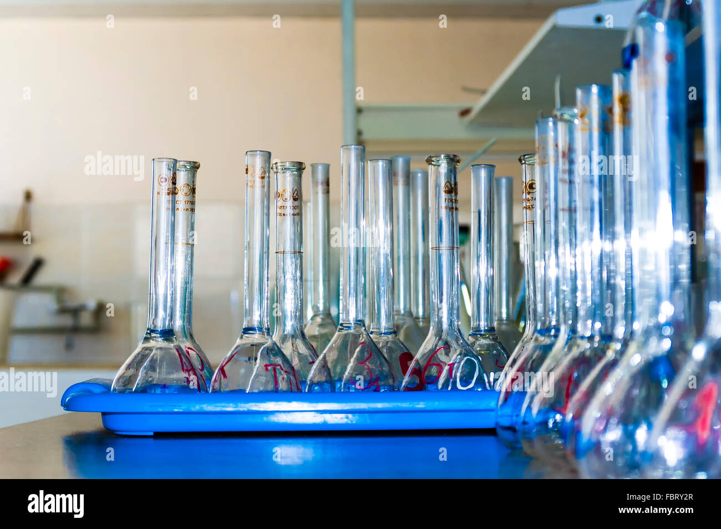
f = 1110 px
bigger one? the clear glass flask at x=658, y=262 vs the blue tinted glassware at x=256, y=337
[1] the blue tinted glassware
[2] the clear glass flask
2
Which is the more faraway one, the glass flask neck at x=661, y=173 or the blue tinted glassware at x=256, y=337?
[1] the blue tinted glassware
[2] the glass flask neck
1
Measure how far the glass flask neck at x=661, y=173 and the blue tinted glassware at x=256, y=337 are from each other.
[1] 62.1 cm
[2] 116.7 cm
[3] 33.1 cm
3
